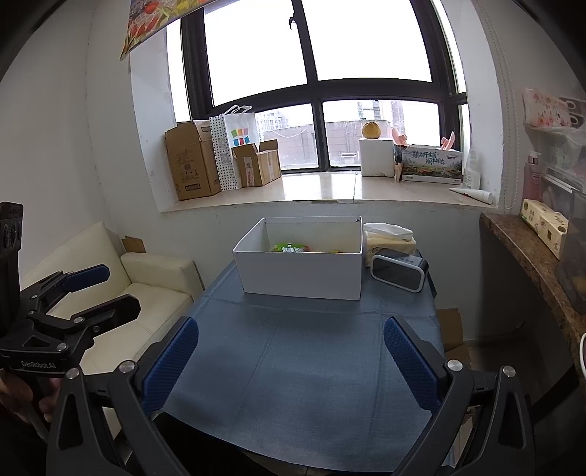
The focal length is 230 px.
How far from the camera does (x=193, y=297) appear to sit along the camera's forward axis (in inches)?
41.32

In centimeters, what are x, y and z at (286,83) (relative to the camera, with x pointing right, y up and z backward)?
(-1.2, 94.6, -99.5)

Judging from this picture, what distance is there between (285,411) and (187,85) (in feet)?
5.357

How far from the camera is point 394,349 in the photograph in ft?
0.316

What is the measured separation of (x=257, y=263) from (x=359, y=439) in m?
0.395

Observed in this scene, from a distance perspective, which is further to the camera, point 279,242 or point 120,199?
point 120,199

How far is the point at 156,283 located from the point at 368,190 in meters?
1.150

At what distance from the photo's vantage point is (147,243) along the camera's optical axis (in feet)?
3.651

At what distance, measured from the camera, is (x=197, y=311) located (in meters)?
0.504

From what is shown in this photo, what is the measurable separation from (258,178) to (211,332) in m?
0.780

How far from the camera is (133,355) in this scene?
66.5 centimetres

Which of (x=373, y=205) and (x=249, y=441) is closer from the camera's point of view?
(x=249, y=441)

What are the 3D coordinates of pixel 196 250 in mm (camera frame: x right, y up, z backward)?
(-436, 11, -1004)

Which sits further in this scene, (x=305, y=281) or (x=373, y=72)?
(x=373, y=72)

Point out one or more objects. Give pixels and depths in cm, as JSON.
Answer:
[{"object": "cream sofa", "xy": [146, 279], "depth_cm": 112.0}, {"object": "white open box", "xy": [300, 273], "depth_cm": 47.5}, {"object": "blue cloth", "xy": [304, 351], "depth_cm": 37.7}, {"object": "grey clock radio", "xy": [398, 269], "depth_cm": 46.3}, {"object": "tissue pack", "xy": [390, 235], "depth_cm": 51.4}]

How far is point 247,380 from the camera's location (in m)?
0.334

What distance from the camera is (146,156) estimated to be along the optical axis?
2.767ft

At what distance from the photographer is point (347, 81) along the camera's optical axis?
883mm
